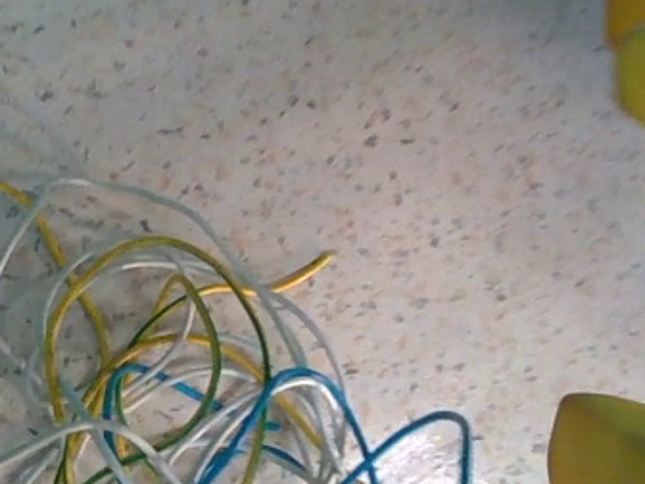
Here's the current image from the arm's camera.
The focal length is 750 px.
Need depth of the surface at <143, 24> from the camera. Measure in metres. roughly 0.19 metres
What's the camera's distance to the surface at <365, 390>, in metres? roughly 0.21 metres
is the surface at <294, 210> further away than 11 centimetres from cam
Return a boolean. true
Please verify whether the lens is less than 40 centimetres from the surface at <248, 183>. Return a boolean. true
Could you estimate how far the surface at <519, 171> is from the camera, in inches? roughly 10 inches
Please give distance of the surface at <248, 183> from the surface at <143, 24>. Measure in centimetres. roughly 5 centimetres
